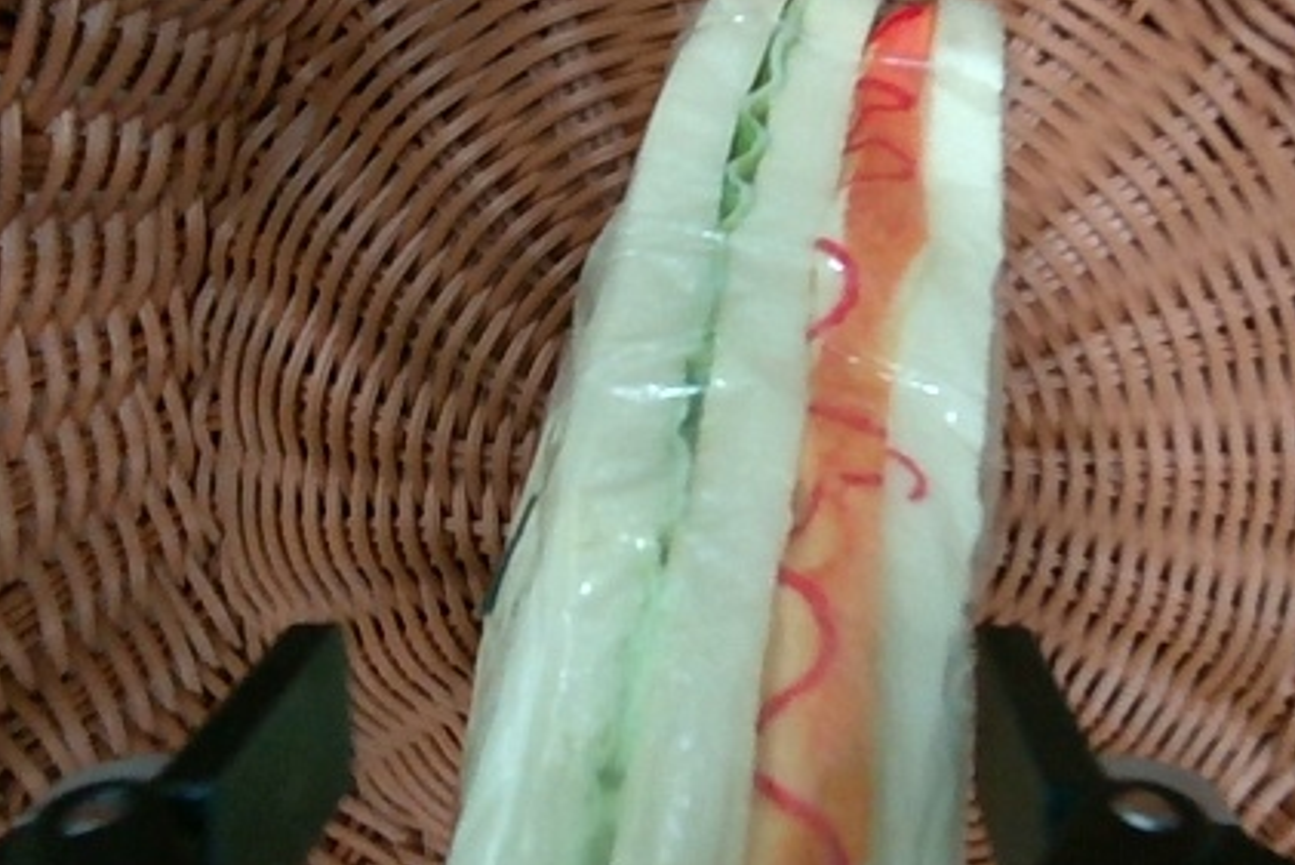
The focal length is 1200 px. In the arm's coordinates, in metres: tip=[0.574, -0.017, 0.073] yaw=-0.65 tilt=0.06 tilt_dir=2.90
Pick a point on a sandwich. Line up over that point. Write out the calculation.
Sandwich: at (764, 537)
Where the gripper would land: (670, 656)
Error right in the image ≈ 0.014 m
Error up in the image ≈ 0.029 m
Image right, in the arm's axes = (cos(yaw), sin(yaw)) = (cos(-0.65), sin(-0.65)) = (0.796, -0.605)
Image up, in the arm's axes = (-sin(yaw), cos(yaw)) = (0.605, 0.796)
Move = error right × image right + error up × image up = 0.014 × (0.796, -0.605) + 0.029 × (0.605, 0.796) = (0.029, 0.015) m
New position = tip + move = (0.574, -0.017) + (0.029, 0.015) = (0.603, -0.002) m
Length of the move = √(0.029² + 0.015²) = 0.033 m
Lined up already (within 0.02 m)? 0.033 ≥ 0.02, so no
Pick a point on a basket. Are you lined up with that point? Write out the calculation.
Basket: at (164, 198)
Where the gripper would land: (670, 656)
Error right in the image ≈ -0.094 m
Error up in the image ≈ 0.057 m
Image right, in the arm's axes = (cos(yaw), sin(yaw)) = (cos(-0.65), sin(-0.65)) = (0.796, -0.605)
Image up, in the arm's axes = (-sin(yaw), cos(yaw)) = (0.605, 0.796)
Move = error right × image right + error up × image up = -0.094 × (0.796, -0.605) + 0.057 × (0.605, 0.796) = (-0.040, 0.102) m
New position = tip + move = (0.574, -0.017) + (-0.040, 0.102) = (0.534, 0.085) m
Length of the move = √((-0.040)² + 0.102²) = 0.110 m
Lined up (within 0.02 m)? 0.110 ≥ 0.02, so no
